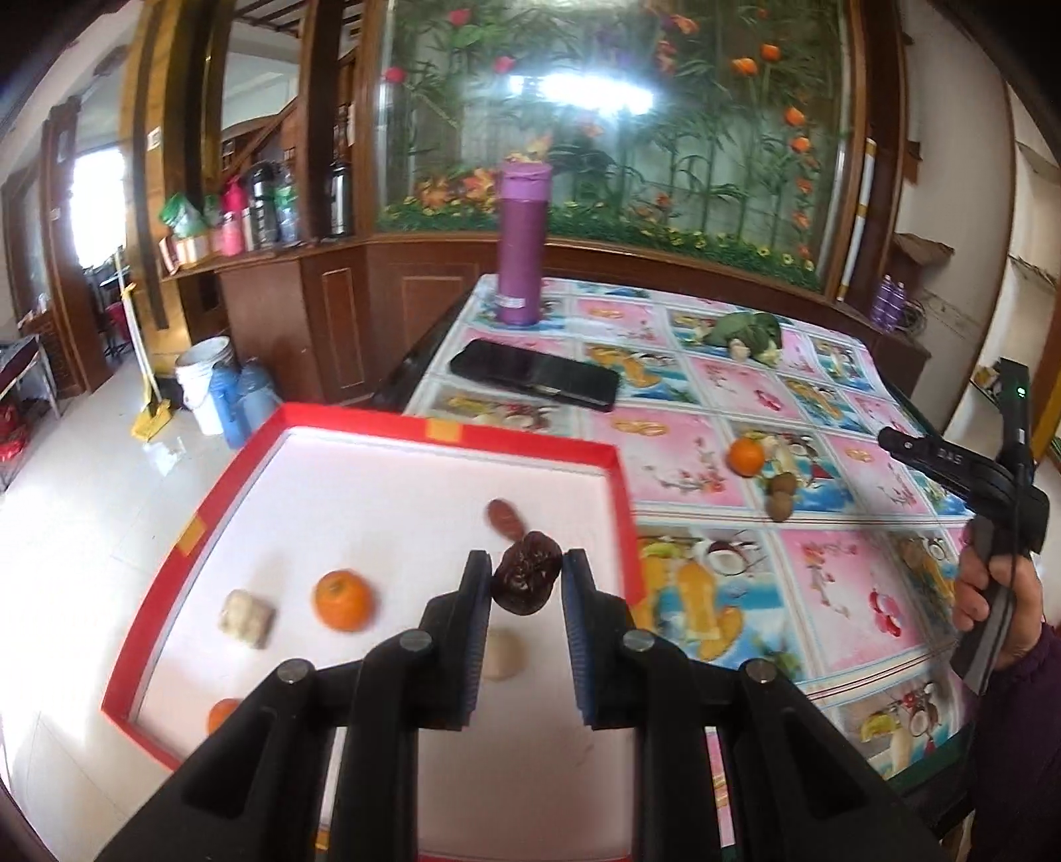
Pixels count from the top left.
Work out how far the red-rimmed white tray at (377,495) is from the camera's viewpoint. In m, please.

0.257 m.

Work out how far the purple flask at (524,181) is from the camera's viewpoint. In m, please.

0.409 m.

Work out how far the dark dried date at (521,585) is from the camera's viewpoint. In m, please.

0.113 m.

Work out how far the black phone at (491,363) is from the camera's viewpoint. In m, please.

0.407 m.

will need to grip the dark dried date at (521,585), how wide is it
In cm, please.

1.7 cm.

